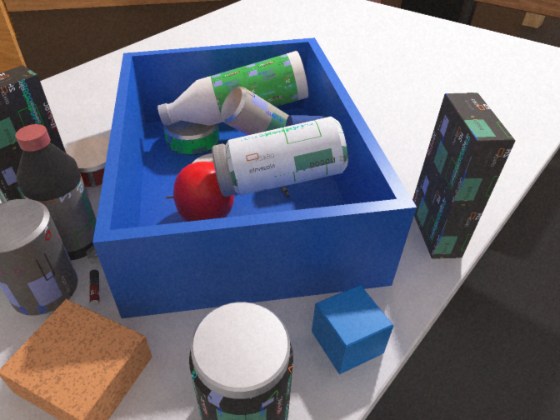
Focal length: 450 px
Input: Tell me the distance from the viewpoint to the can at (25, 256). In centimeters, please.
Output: 41.4 centimeters from the camera.
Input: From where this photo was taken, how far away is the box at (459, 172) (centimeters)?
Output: Roughly 47.3 centimeters.
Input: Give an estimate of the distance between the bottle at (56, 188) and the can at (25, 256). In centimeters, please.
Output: approx 8.2 centimeters
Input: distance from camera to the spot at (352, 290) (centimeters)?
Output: Around 44.9 centimeters.
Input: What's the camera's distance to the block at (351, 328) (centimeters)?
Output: About 41.8 centimeters from the camera.
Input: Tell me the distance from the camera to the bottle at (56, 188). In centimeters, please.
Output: I'd estimate 46.1 centimeters.
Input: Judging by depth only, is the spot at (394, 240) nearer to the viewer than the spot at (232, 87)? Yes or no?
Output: Yes
